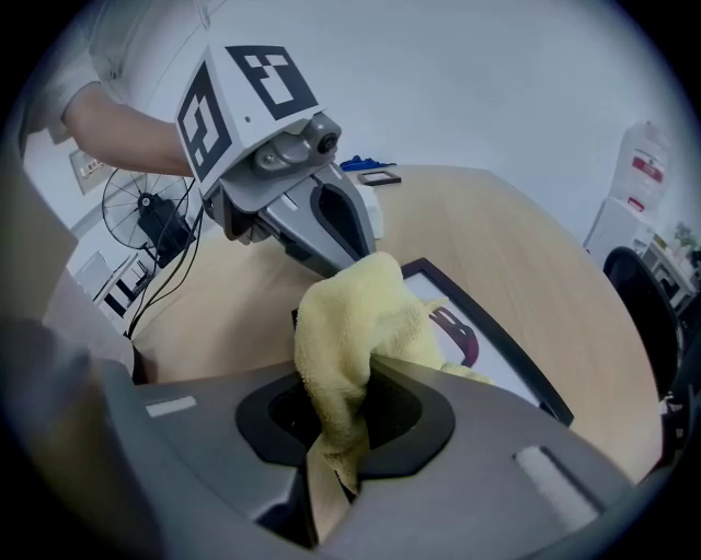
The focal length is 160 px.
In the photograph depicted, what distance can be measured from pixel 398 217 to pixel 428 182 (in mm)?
268

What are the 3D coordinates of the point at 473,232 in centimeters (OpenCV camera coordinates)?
(19.0, -6.7, 21.8)

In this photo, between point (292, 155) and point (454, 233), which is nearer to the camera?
point (292, 155)

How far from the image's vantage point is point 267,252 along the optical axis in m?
0.266

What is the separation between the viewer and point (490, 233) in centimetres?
21.1

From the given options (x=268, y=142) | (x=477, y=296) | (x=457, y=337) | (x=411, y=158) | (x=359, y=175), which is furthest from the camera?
(x=411, y=158)

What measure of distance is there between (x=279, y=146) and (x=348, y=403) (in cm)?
14.7

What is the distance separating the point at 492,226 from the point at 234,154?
33.7 cm

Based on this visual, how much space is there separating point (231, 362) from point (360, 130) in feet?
2.965

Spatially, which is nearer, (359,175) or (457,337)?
(457,337)

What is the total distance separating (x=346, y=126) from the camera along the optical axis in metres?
0.610

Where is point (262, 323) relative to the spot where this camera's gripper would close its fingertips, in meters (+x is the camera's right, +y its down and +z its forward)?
(-0.088, -0.001, 0.055)

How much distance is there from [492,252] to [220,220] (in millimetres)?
293

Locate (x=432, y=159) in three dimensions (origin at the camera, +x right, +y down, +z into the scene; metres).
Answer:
(0.367, -0.528, 0.614)

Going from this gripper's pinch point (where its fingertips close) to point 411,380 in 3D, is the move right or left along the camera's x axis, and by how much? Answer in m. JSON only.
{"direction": "right", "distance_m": 0.034}

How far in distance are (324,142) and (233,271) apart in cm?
24.9

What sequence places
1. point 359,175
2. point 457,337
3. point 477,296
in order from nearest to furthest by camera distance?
1. point 457,337
2. point 477,296
3. point 359,175

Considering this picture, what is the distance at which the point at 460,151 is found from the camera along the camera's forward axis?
545mm

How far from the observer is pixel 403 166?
0.635 meters

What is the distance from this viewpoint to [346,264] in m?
0.122

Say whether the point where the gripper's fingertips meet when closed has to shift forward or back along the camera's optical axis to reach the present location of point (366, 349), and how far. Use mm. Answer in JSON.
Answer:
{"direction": "back", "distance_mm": 29}

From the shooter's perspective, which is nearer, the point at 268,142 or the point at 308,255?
the point at 268,142

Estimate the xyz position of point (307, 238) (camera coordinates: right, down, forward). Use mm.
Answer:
(-28, -23, 103)

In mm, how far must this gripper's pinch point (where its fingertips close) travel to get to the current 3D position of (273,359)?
71

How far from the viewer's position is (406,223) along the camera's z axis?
0.261 m

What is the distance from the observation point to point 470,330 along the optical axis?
112mm

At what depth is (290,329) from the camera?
0.497ft
